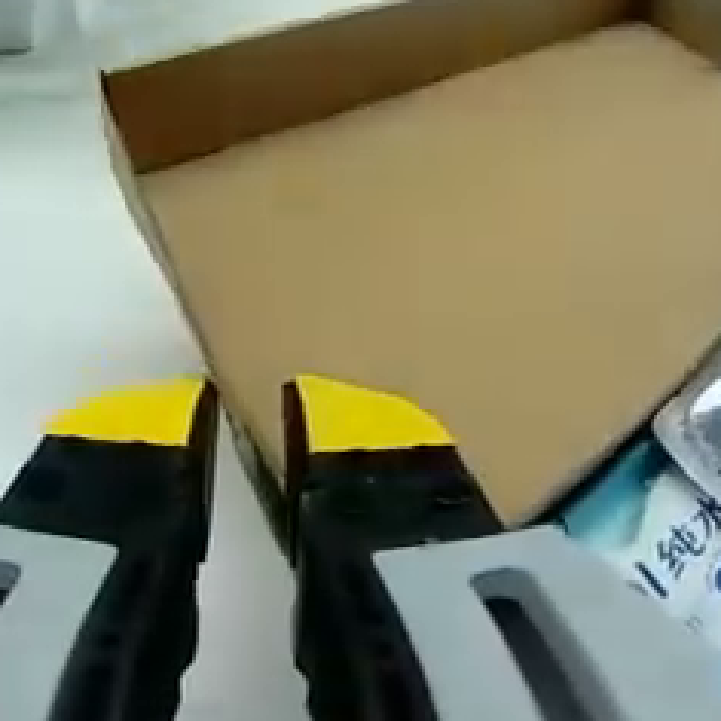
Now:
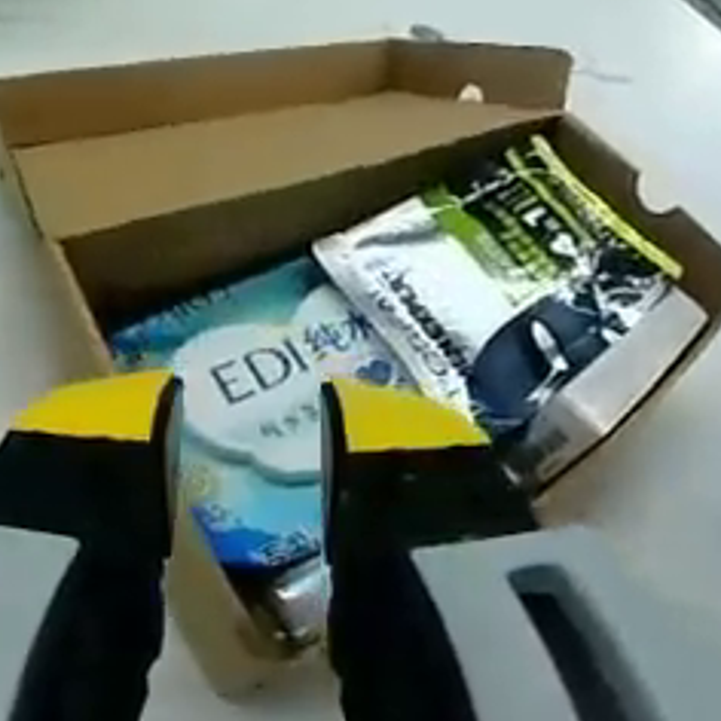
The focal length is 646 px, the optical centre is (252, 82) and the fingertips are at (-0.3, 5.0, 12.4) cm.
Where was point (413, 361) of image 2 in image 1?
out of view
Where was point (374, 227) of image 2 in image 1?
[708, 380]
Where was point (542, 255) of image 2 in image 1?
out of view
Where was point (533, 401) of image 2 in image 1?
out of view
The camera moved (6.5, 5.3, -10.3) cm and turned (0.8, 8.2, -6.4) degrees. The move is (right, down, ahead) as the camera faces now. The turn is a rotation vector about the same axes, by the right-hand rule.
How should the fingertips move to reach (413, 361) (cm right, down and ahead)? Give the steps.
Match in image 1: out of view, so can't triangulate
Depth ≈ 23.4 cm
Right of the camera ≈ 6.4 cm
Down from the camera ≈ 11.1 cm
From the fingertips = (right, down, depth) - fingertips = (6.4, 11.1, 23.4) - (-0.3, 5.0, 12.4) = (6.7, 6.1, 11.0) cm
Would the fingertips close on that exact spot? no
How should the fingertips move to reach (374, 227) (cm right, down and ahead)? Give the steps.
Match in image 1: (708, 380)
Lens distortion: too large to triangulate
Depth ≈ 28.4 cm
Right of the camera ≈ 5.5 cm
Down from the camera ≈ 6.6 cm
From the fingertips = (right, down, depth) - fingertips = (5.5, 6.6, 28.4) - (-0.3, 5.0, 12.4) = (5.8, 1.6, 16.0) cm
Would the fingertips close on that exact spot? no
